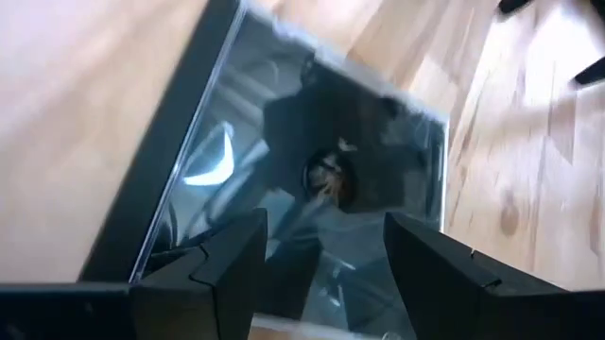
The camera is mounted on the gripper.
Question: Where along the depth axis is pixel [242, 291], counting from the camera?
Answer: In camera coordinates, pixel [242, 291] has a depth of 7.4 centimetres.

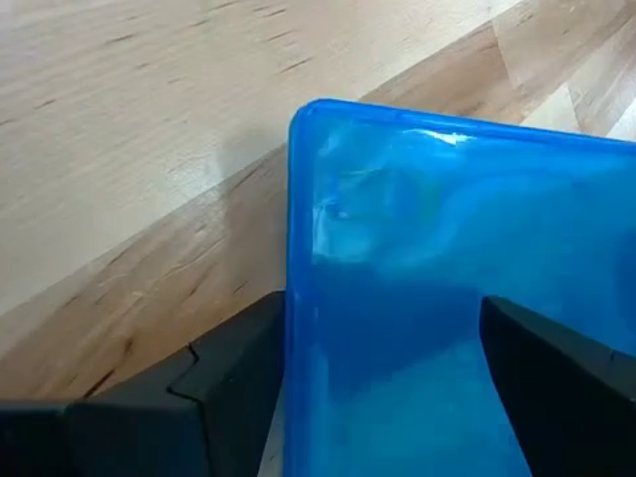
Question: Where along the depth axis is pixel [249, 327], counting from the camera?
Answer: In camera coordinates, pixel [249, 327] has a depth of 8.4 centimetres.

